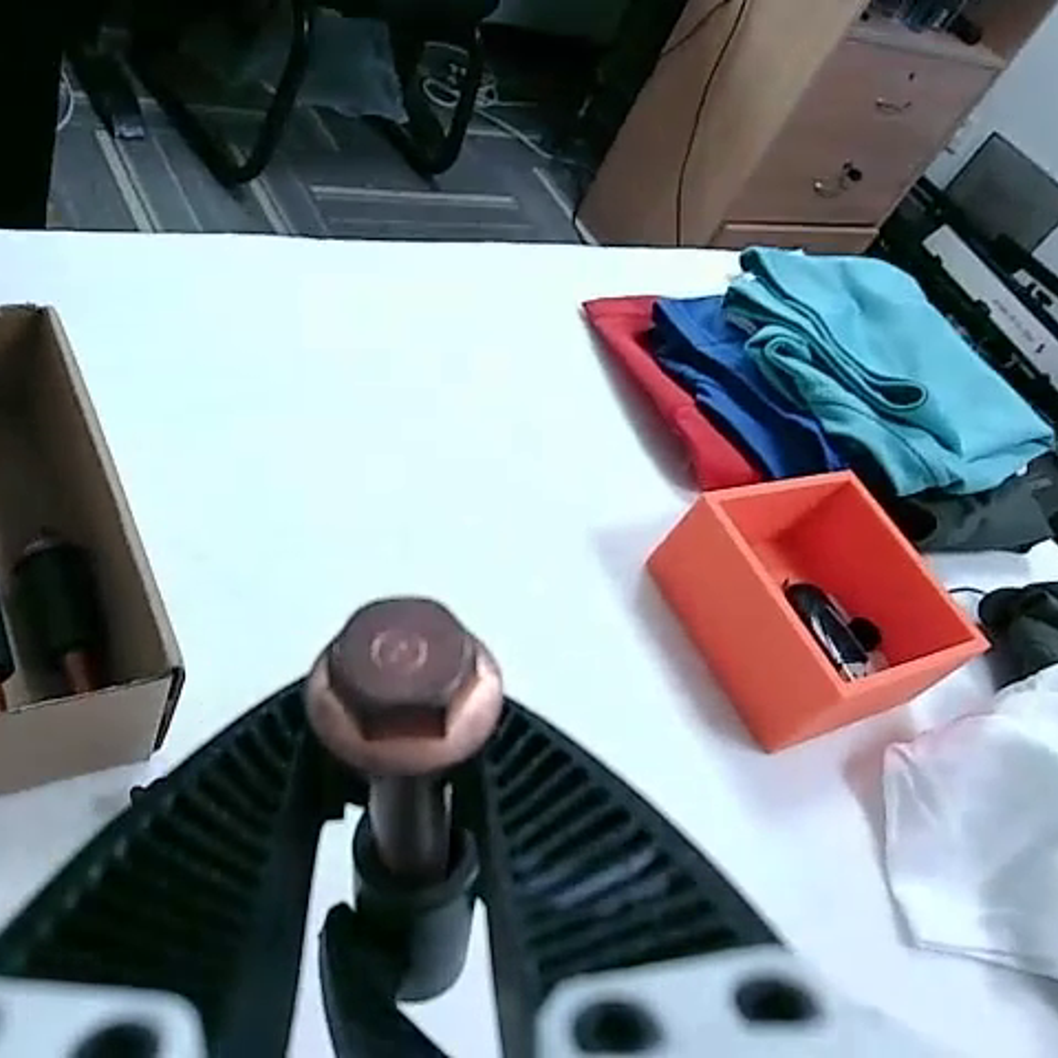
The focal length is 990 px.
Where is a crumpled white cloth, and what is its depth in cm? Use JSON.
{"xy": [1023, 818], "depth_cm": 40.0}
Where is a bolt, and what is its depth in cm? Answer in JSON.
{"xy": [402, 668], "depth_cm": 10.9}
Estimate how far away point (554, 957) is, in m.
0.08
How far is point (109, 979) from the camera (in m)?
0.08
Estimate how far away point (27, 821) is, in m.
0.29
